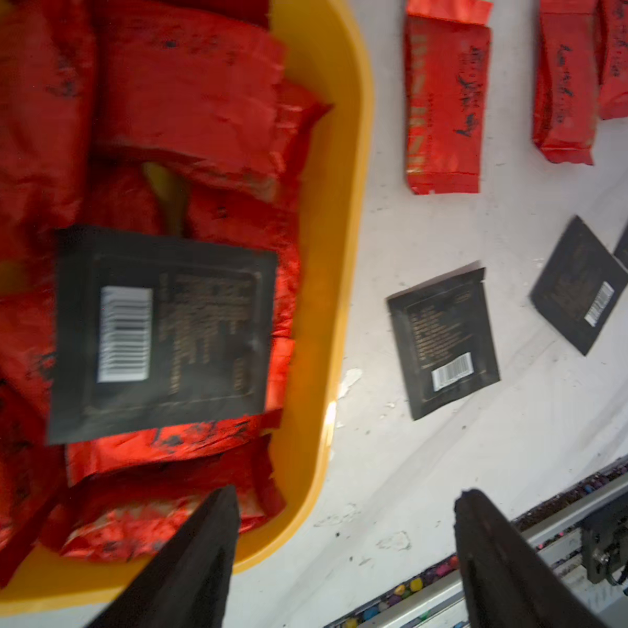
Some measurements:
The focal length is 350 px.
Going by the picture from the wrist, should the gripper shift up or shift down to point at the barcode at (124, 325)? up
Is the black tea bag at (438, 312) beyond where the jaws end up after a 8 cm advance along their pointing direction? (Y/N) Y
Does the direction the gripper faces take it within 3 cm of the black tea bag at (438, 312)? (Y/N) N
Approach-axis distance from fingertips to the barcode at (124, 325), please. Use cm. about 6.0 cm
Is the barcode at (124, 325) positioned to the left or right of the gripper in this frame? left
